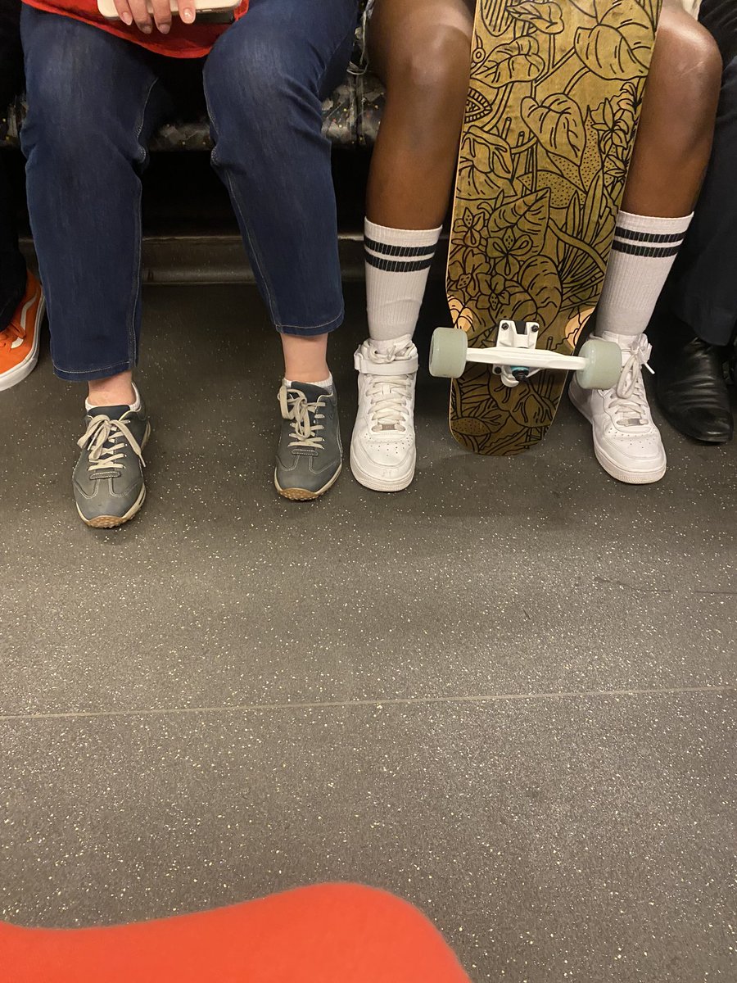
Does the width of the gray sneaker at [111, 466] exceed 0.2 m? (yes/no) Answer: no
Find the real distance, not the image one, between the gray sneaker at [111, 466] and the skateboard truck at [524, 357]. In meters, please. Answer: 0.580 m
What's the white tube sock at [638, 271]'s width? In meters, please. Answer: 0.083 m
0.05 m wide hole, the white high-top sneaker at [384, 414] pass or not
(yes/no) Answer: no
Please, the length of the skateboard truck at [524, 357]? In meters, please. Answer: 0.256 m
